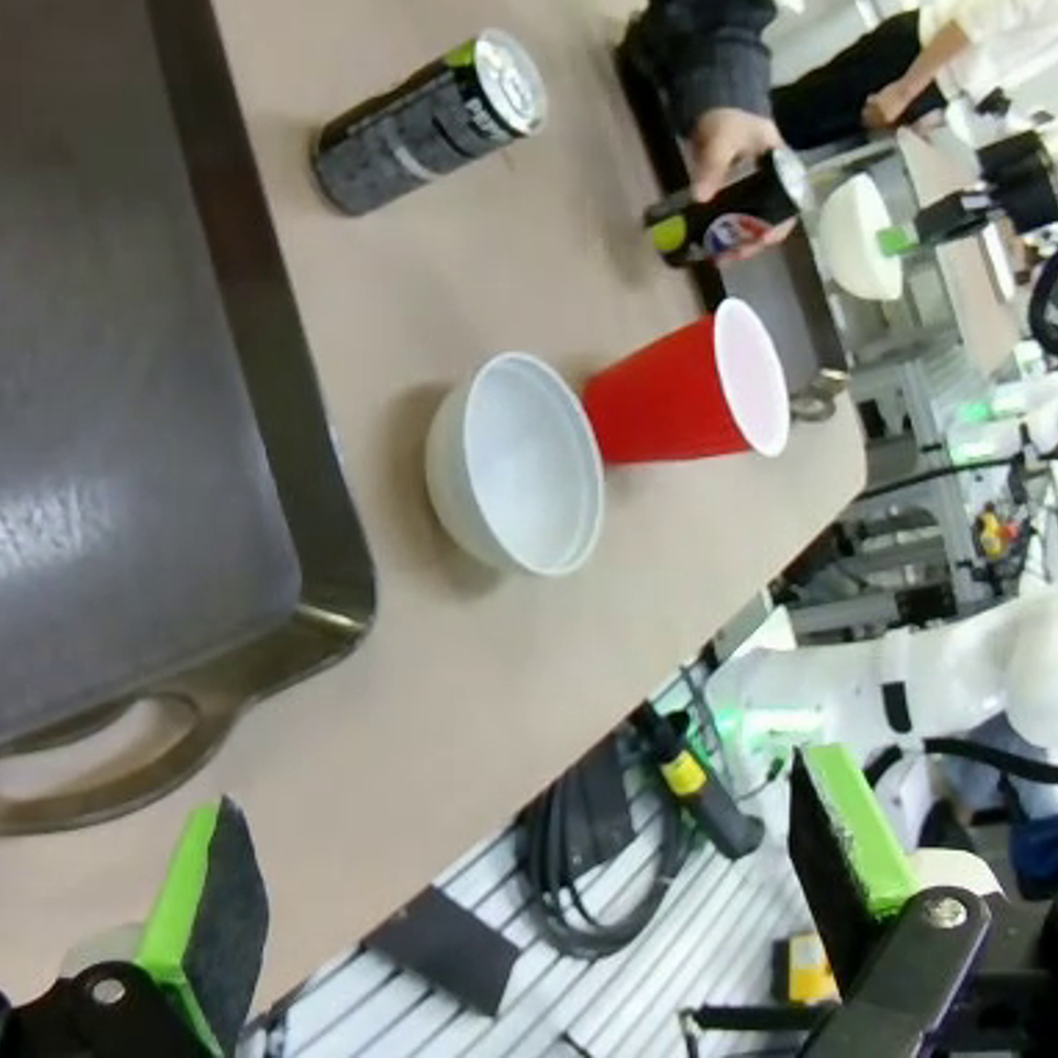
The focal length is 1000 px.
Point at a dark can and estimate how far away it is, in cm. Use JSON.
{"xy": [472, 101], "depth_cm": 41.6}
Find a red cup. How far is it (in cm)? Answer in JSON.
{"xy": [702, 394], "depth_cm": 54.7}
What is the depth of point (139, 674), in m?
0.353
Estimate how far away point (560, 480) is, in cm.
53.9
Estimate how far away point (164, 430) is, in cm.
39.0
